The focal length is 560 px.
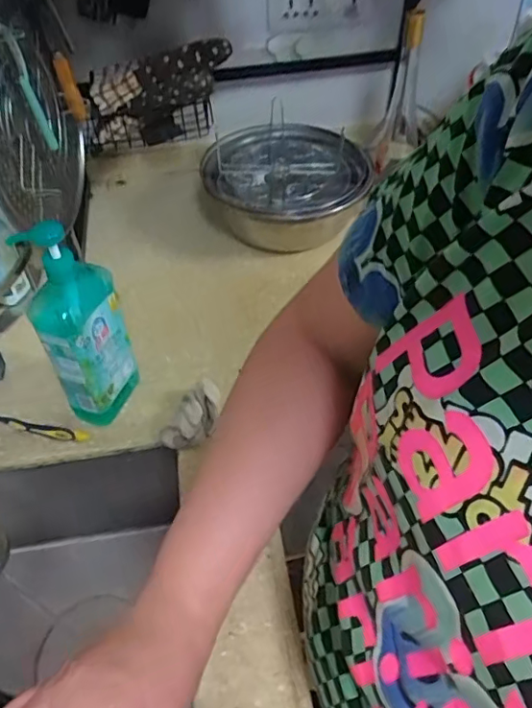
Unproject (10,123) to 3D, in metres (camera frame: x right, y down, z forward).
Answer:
(-0.311, -0.281, 0.687)

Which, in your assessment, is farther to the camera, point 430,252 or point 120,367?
point 120,367

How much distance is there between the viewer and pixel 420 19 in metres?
0.796

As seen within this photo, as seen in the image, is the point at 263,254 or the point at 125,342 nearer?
the point at 125,342

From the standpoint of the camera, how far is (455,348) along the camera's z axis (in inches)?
10.62

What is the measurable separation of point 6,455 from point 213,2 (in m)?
0.756

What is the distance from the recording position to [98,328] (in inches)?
26.01

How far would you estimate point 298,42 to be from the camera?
98.8 cm

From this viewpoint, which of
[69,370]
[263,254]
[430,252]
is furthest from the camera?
[263,254]

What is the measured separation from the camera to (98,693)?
30.2 cm

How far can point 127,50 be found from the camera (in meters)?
1.012

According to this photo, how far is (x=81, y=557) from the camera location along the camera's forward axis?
841 mm

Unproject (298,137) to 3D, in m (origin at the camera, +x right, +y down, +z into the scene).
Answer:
(0.058, -0.389, 1.014)

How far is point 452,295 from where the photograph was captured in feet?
0.922

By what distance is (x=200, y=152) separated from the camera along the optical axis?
1.147 metres

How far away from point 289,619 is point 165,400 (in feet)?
1.079

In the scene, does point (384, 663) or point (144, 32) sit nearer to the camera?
point (384, 663)

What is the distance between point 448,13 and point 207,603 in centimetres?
93.6

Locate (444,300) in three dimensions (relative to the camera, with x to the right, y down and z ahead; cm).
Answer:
(9.0, -2.7, 28.6)

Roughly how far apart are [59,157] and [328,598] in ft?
2.247

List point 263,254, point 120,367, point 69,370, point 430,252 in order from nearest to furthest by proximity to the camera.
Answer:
1. point 430,252
2. point 69,370
3. point 120,367
4. point 263,254

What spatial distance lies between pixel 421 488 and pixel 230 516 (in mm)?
161

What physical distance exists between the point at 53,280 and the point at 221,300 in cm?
32.9
